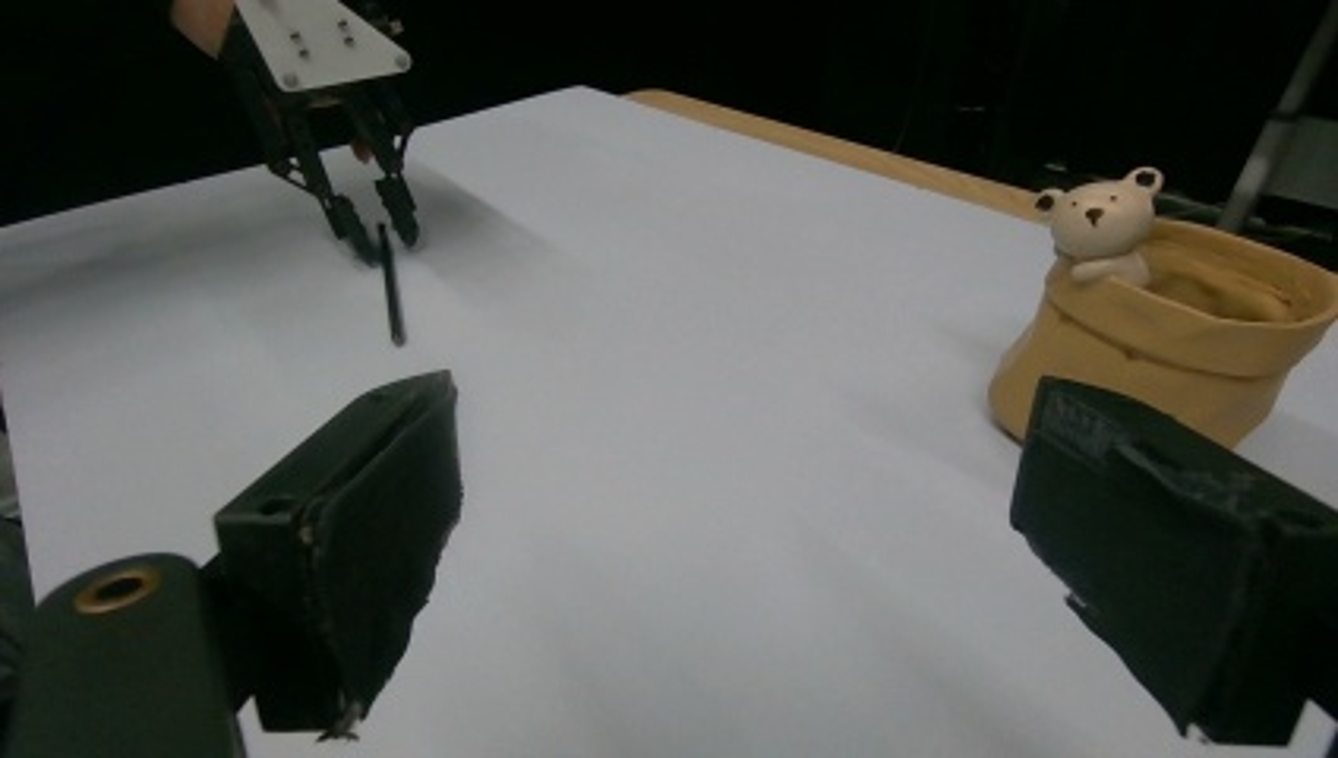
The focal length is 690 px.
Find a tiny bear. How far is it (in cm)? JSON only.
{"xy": [1099, 213], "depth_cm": 21.1}
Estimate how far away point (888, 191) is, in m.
0.473
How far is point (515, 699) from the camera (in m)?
0.196
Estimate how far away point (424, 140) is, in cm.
58.8
